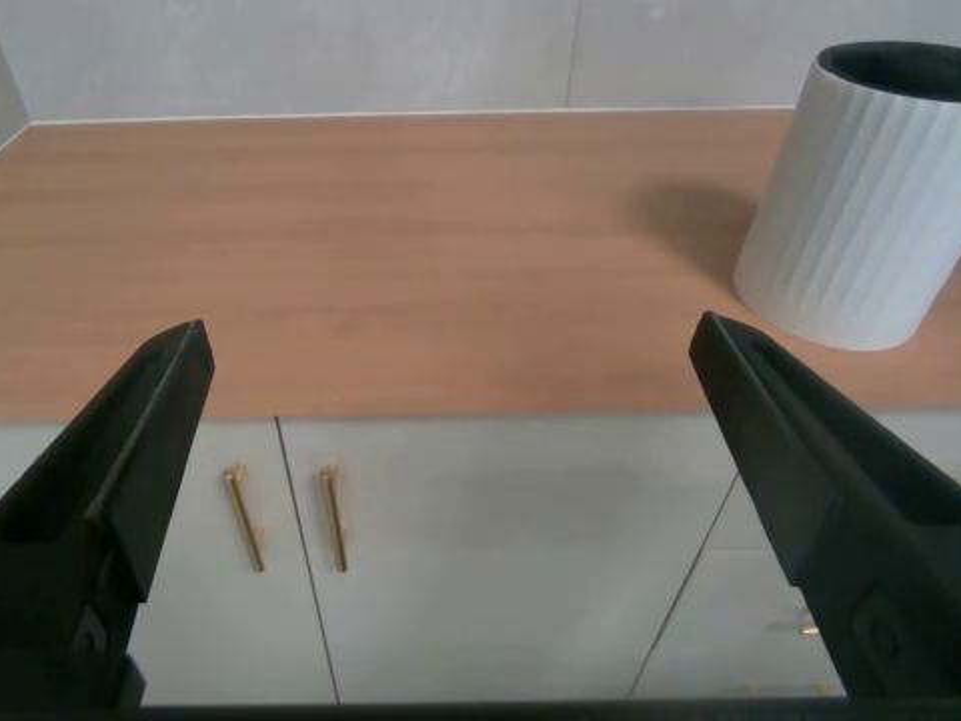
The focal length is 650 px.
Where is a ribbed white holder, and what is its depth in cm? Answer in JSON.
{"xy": [899, 159], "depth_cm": 43.4}
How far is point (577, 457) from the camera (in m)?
0.55
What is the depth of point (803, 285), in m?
0.52
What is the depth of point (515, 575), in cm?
70.0
